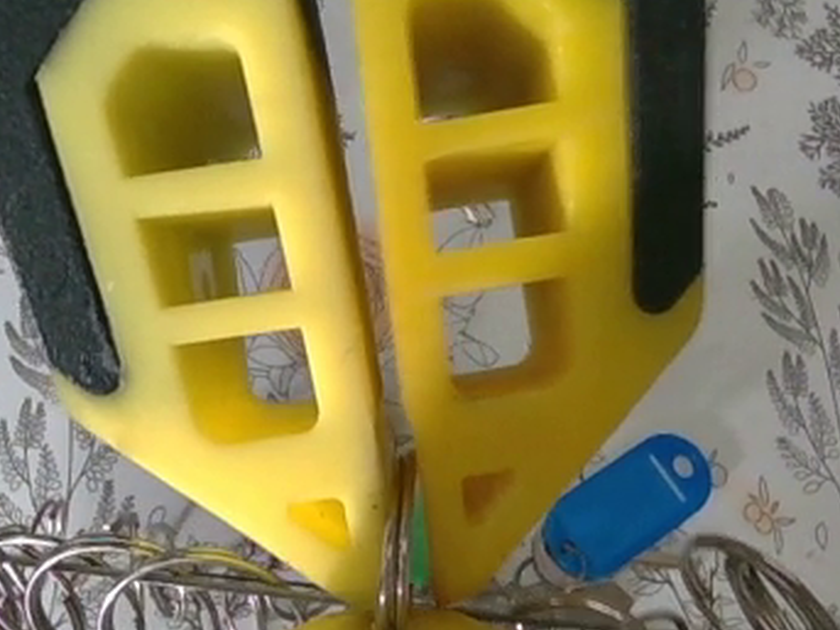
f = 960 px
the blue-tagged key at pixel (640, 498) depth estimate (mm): 230
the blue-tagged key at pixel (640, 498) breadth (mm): 21
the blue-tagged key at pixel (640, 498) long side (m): 0.05
